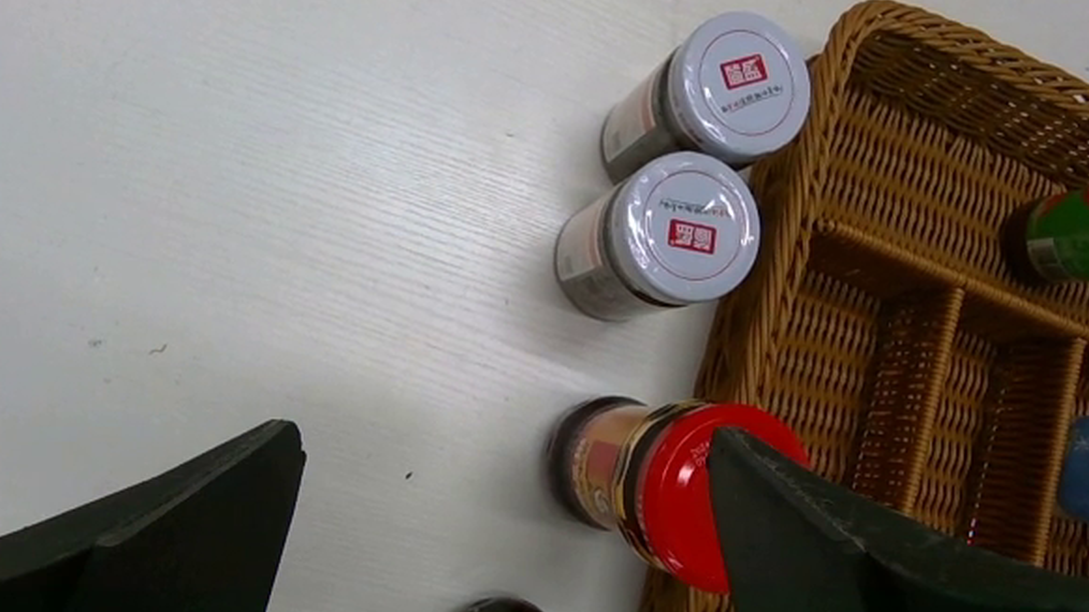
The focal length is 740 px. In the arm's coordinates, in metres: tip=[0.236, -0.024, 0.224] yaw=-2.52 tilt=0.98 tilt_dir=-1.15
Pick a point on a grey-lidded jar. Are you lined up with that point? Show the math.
Grey-lidded jar: at (730, 98)
Spot straight below the gripper: (393, 423)
Error right in the image ≈ 0.125 m
Error up in the image ≈ 0.133 m
Image right, in the arm's axes = (cos(yaw), sin(yaw)) = (cos(-2.52), sin(-2.52)) = (-0.813, -0.582)
Image up, in the arm's axes = (-sin(yaw), cos(yaw)) = (0.582, -0.813)
Move = error right * image right + error up * image up = 0.125 * (-0.813, -0.582) + 0.133 * (0.582, -0.813) = (-0.024, -0.181) m
New position = tip + move = (0.236, -0.024) + (-0.024, -0.181) = (0.212, -0.205) m
Length of the move = sqrt((-0.024)^2 + (-0.181)^2) = 0.183 m
Lined up (within 0.02 m)? 0.183 >= 0.02, so no
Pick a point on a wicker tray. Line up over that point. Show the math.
Wicker tray: at (929, 378)
Spot straight below the gripper: (393, 423)
Error right in the image ≈ 0.260 m
Error up in the image ≈ 0.022 m
Image right, in the arm's axes = (cos(yaw), sin(yaw)) = (cos(-2.52), sin(-2.52)) = (-0.813, -0.582)
Image up, in the arm's axes = (-sin(yaw), cos(yaw)) = (0.582, -0.813)
Move = error right * image right + error up * image up = 0.260 * (-0.813, -0.582) + 0.022 * (0.582, -0.813) = (-0.199, -0.169) m
New position = tip + move = (0.236, -0.024) + (-0.199, -0.169) = (0.037, -0.193) m
Length of the move = sqrt((-0.199)^2 + (-0.169)^2) = 0.261 m
Lined up before the move (within 0.02 m)? 0.261 >= 0.02, so no
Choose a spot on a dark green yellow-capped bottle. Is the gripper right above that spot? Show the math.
Dark green yellow-capped bottle: at (1078, 234)
Spot straight below the gripper: (393, 423)
Error right in the image ≈ 0.360 m
Error up in the image ≈ 0.100 m
Image right, in the arm's axes = (cos(yaw), sin(yaw)) = (cos(-2.52), sin(-2.52)) = (-0.813, -0.582)
Image up, in the arm's axes = (-sin(yaw), cos(yaw)) = (0.582, -0.813)
Move = error right * image right + error up * image up = 0.360 * (-0.813, -0.582) + 0.100 * (0.582, -0.813) = (-0.234, -0.291) m
New position = tip + move = (0.236, -0.024) + (-0.234, -0.291) = (0.002, -0.315) m
Length of the move = sqrt((-0.234)^2 + (-0.291)^2) = 0.373 m
Lined up (within 0.02 m)? 0.373 >= 0.02, so no
